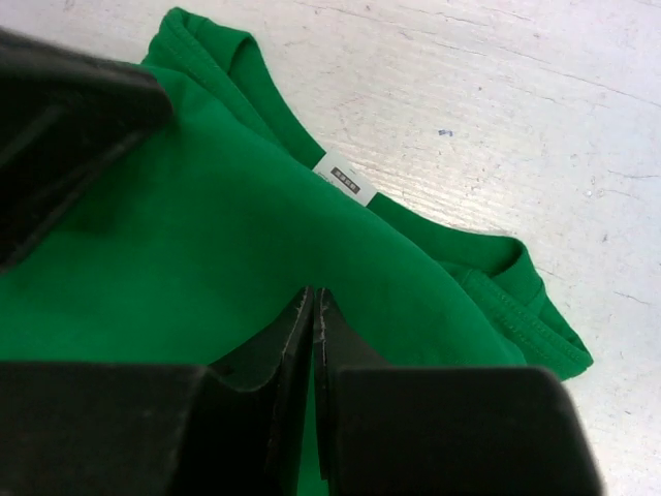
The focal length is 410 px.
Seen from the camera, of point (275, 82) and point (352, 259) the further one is point (275, 82).
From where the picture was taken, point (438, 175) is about 20.1 cm away.
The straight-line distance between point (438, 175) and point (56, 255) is 17.9 cm.
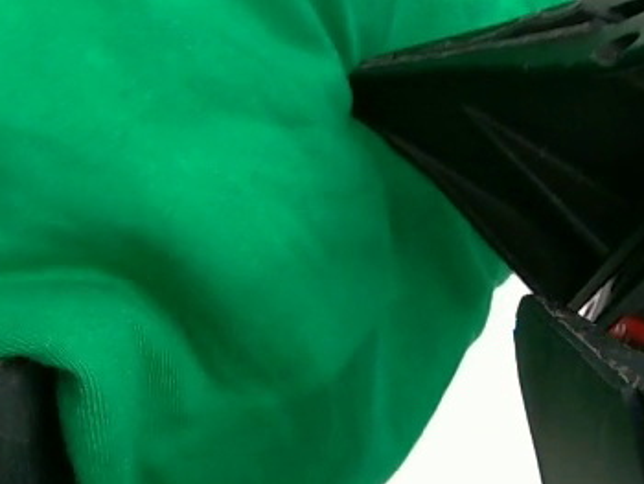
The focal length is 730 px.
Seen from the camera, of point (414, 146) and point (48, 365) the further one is point (414, 146).
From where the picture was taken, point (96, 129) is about 12.3 cm away.
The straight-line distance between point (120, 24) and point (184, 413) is 7.1 cm.
